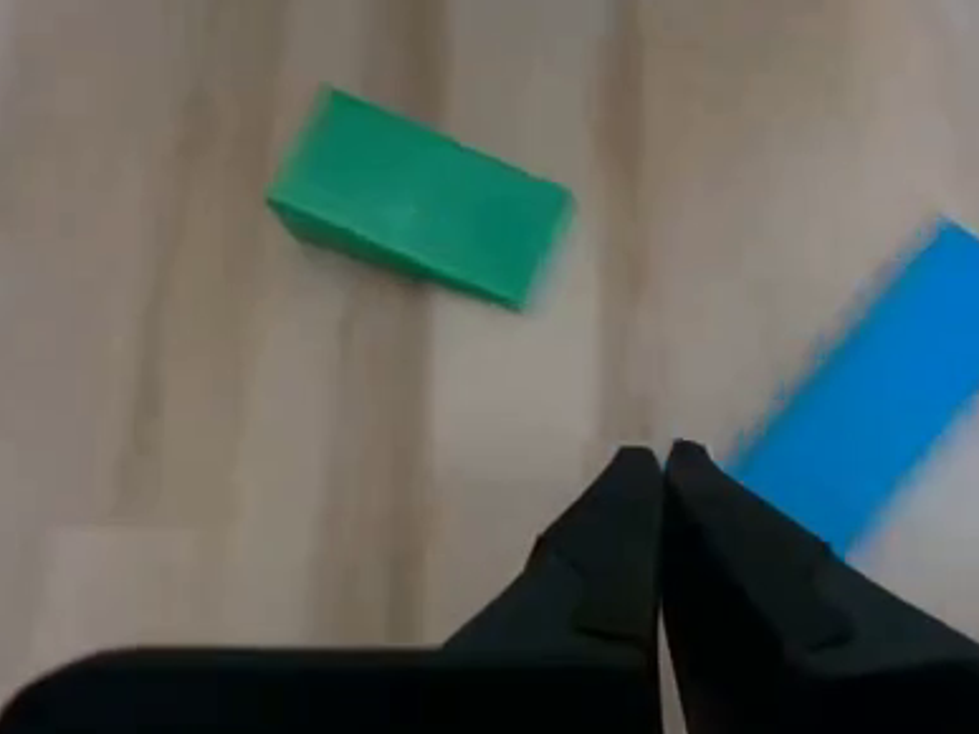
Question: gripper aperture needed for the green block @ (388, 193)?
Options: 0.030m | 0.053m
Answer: 0.030m

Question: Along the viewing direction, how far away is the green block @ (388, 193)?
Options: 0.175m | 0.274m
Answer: 0.175m

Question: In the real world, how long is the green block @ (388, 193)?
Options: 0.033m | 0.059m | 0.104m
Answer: 0.059m

